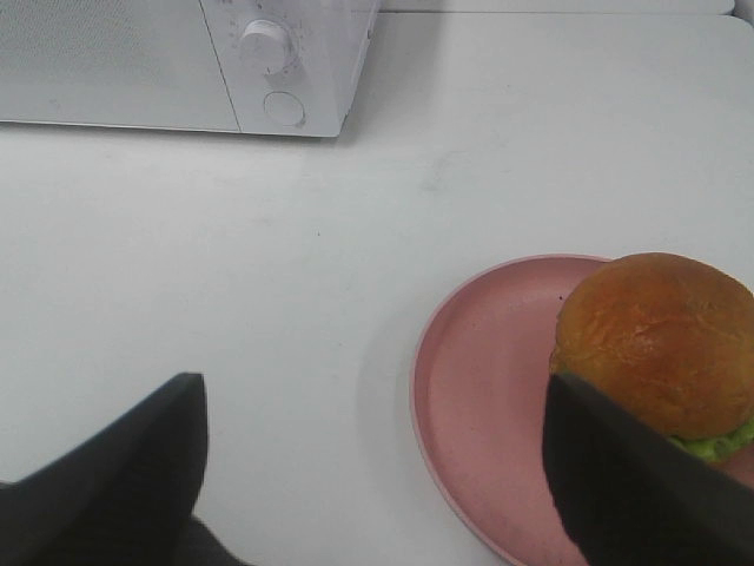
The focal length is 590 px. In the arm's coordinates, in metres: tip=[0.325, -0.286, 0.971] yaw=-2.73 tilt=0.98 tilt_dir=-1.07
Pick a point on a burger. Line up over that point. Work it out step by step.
Burger: at (656, 342)
Where the gripper would land: below the image
Error right in the image ≈ 0.120 m
Error up in the image ≈ 0.086 m
Image right, in the arm's axes = (cos(yaw), sin(yaw)) = (cos(-2.73), sin(-2.73)) = (-0.916, -0.400)
Image up, in the arm's axes = (-sin(yaw), cos(yaw)) = (0.400, -0.916)
Move = error right * image right + error up * image up = 0.120 * (-0.916, -0.400) + 0.086 * (0.400, -0.916) = (-0.076, -0.127) m
Target = tip + move = (0.325, -0.286) + (-0.076, -0.127) = (0.249, -0.413) m
Length of the move = sqrt((-0.076)^2 + (-0.127)^2) = 0.148 m
Lined up before the move (within 0.02 m)? 0.148 >= 0.02, so no
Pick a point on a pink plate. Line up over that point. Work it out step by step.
Pink plate: at (477, 402)
Where the gripper would land: below the image
Error right in the image ≈ 0.038 m
Error up in the image ≈ 0.096 m
Image right, in the arm's axes = (cos(yaw), sin(yaw)) = (cos(-2.73), sin(-2.73)) = (-0.916, -0.400)
Image up, in the arm's axes = (-sin(yaw), cos(yaw)) = (0.400, -0.916)
Move = error right * image right + error up * image up = 0.038 * (-0.916, -0.400) + 0.096 * (0.400, -0.916) = (0.004, -0.103) m
Target = tip + move = (0.325, -0.286) + (0.004, -0.103) = (0.329, -0.389) m
Length of the move = sqrt(0.004^2 + (-0.103)^2) = 0.103 m
Lined up before the move (within 0.02 m)? 0.103 >= 0.02, so no
